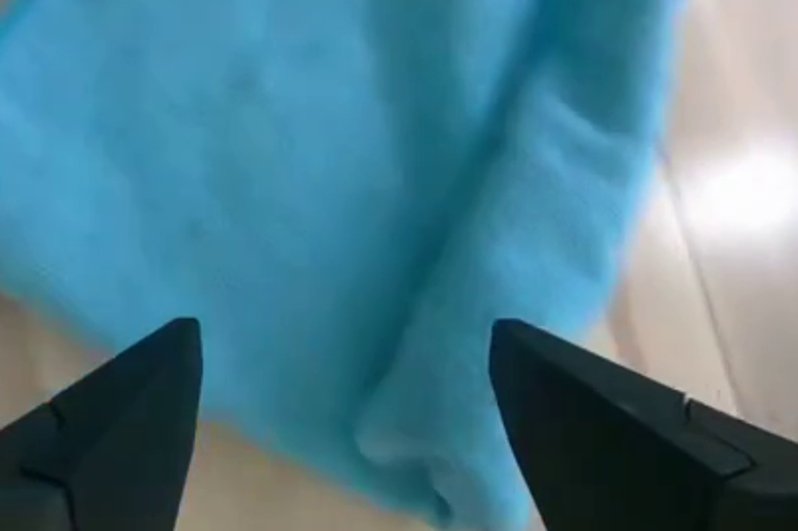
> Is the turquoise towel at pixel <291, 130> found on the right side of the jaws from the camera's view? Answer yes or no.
no
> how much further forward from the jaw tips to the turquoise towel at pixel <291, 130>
approximately 10 centimetres
